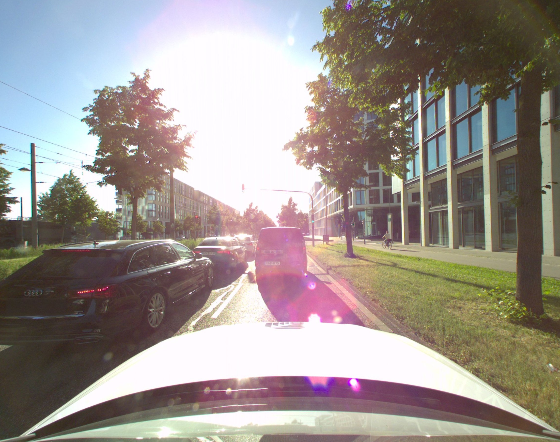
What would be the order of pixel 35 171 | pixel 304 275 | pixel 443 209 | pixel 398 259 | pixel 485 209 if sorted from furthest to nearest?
pixel 443 209 > pixel 35 171 > pixel 485 209 > pixel 398 259 > pixel 304 275

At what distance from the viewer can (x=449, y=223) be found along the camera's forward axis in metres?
20.6

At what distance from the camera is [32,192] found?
19.2 meters

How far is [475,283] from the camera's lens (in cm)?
618

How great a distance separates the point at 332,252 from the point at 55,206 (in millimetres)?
38009

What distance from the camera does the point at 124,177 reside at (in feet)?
39.2

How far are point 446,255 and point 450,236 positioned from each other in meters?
7.15

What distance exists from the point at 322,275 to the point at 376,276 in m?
1.94

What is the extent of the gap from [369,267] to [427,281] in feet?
9.28

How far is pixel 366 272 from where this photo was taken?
318 inches

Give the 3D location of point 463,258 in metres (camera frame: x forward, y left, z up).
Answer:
(13.39, -10.46, -2.09)

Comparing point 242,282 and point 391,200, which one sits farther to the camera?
point 391,200

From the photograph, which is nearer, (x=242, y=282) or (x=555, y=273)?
(x=242, y=282)

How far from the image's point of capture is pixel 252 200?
231ft

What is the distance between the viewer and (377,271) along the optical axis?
27.3 ft

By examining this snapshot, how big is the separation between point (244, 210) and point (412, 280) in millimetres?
65804

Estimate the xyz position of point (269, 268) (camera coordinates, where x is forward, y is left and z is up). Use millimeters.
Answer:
(7618, 338, -1514)

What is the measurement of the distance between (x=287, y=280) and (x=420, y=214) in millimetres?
22217

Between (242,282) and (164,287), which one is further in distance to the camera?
(242,282)

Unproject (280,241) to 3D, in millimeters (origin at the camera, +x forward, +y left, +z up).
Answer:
(7685, -30, -650)

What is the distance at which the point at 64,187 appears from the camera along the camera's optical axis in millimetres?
34934

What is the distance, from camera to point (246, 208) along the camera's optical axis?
69751 mm

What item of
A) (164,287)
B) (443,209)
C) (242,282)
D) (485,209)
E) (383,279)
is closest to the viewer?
(164,287)
